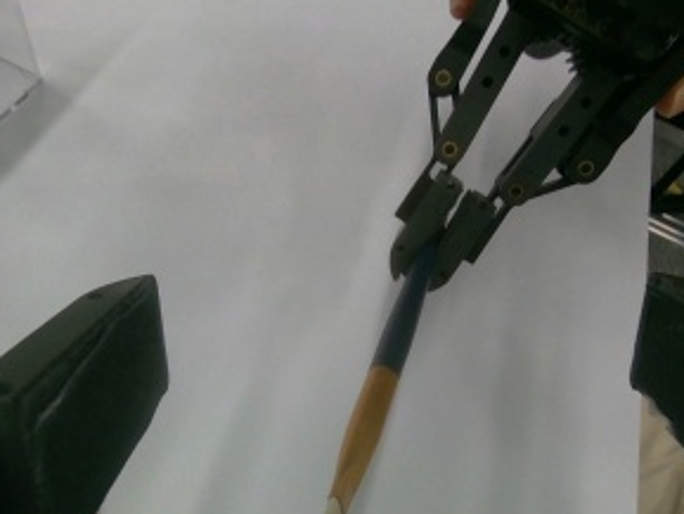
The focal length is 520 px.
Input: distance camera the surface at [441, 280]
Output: 18.5 cm
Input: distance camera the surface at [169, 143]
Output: 23.8 cm
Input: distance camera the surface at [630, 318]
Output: 25.8 cm
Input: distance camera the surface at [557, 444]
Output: 21.4 cm
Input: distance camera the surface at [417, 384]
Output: 21.1 cm
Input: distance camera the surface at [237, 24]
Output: 28.7 cm
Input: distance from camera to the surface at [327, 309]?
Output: 21.8 cm
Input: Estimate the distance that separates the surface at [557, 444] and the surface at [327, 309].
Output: 11.2 cm
